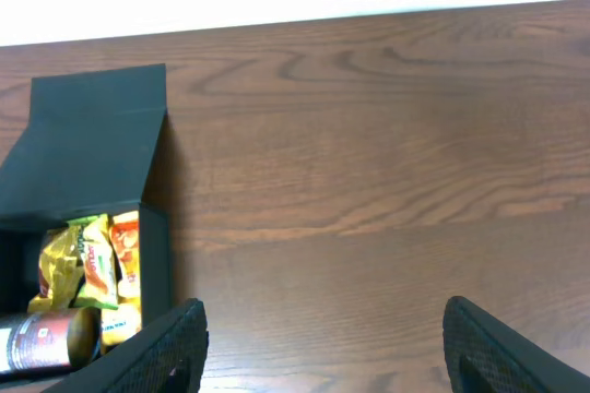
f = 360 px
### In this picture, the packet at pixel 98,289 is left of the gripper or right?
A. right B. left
B. left

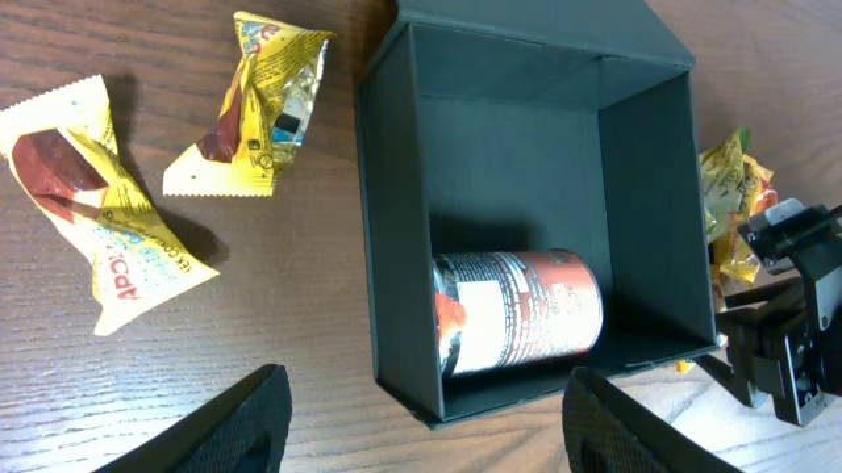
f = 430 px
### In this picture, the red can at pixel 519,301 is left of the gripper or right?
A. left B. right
B. right

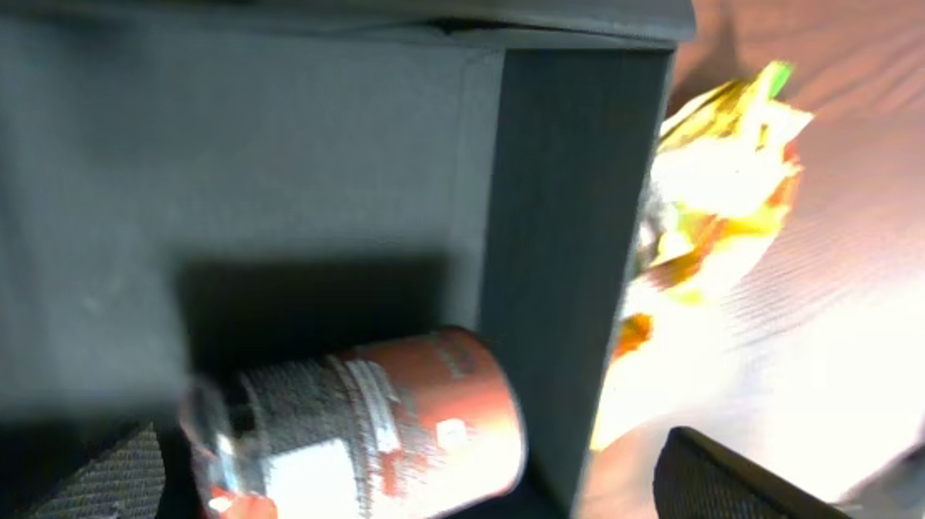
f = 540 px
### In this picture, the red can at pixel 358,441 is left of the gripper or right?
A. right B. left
B. left

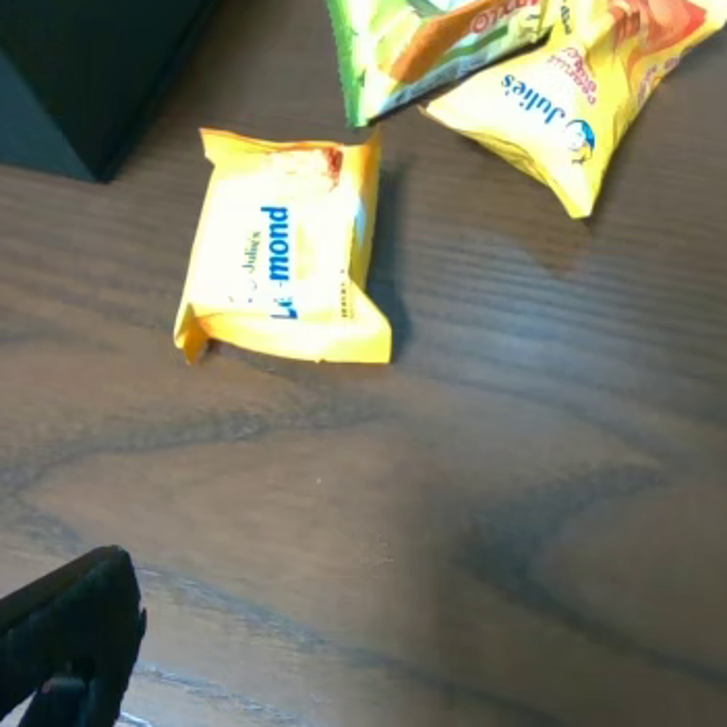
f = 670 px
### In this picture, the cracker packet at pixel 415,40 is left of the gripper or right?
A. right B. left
B. left

